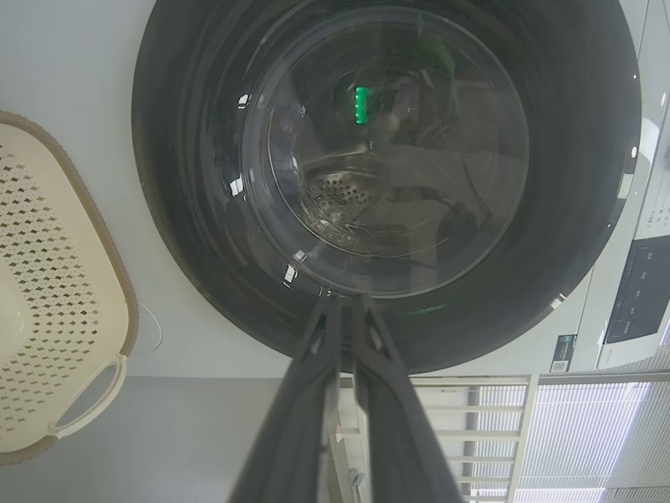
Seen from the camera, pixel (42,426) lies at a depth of 34.4 cm.
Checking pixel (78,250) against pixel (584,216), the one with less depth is pixel (584,216).
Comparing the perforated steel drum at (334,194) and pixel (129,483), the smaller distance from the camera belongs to the perforated steel drum at (334,194).
